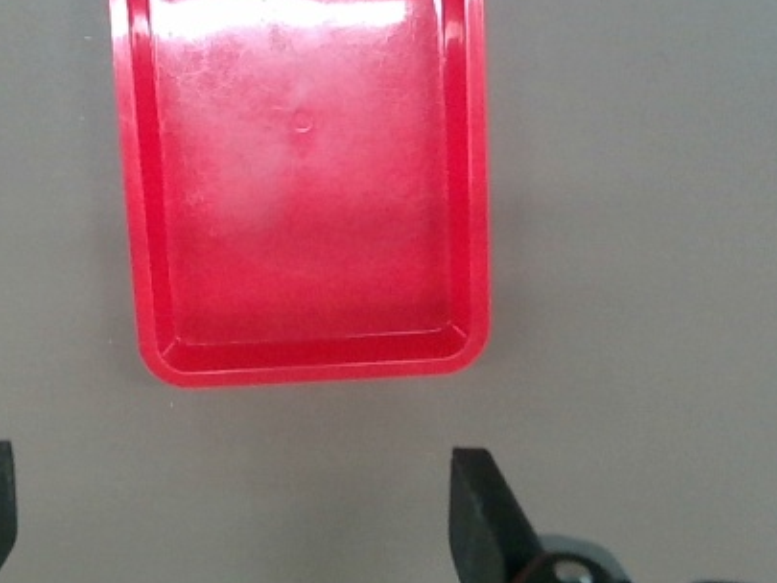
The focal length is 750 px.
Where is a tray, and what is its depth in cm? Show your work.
Location: (298, 66)
Opposite edges: (123, 163), (487, 143)
Apparent size = √((487 − 123)² + (163 − 143)²) = 365 px
Physical size ≈ 26.5 cm
Distance = focal length × physical size ÷ apparent size = 750 × 26.5 ÷ 365 = 54.5 cm
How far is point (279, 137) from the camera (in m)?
0.565
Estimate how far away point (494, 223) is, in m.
0.573
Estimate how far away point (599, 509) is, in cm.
60.6
